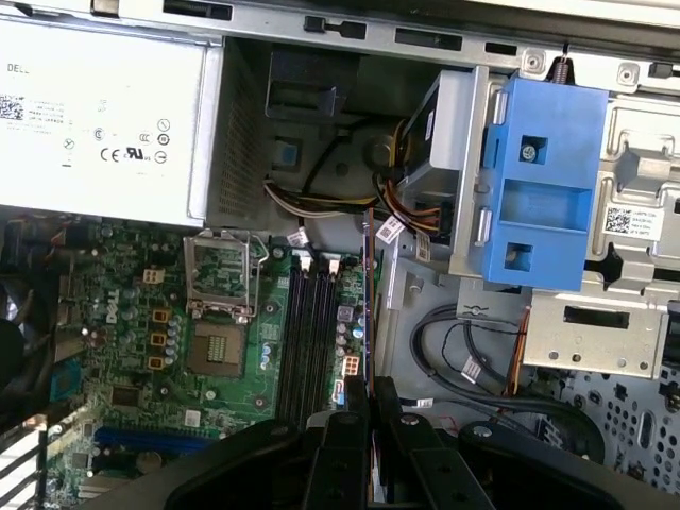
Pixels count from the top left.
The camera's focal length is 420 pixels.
I'm checking: point (524, 181) further than 11 cm from the camera? True or false?
True.
Is point (584, 121) nearer to the camera than point (260, 232), or the other way round?
point (584, 121)
Find the depth of point (276, 125). [cm] Just the number.
32.7
How much deeper does point (18, 116) sit in the image than point (574, 492) in cm? Just the number.
9.2
What is the depth value of point (441, 440) in cm? Just the number.
10.5
I need the actual distance from point (260, 232) to point (18, 116), not the on-screen one. [cm] Just the number.
17.7
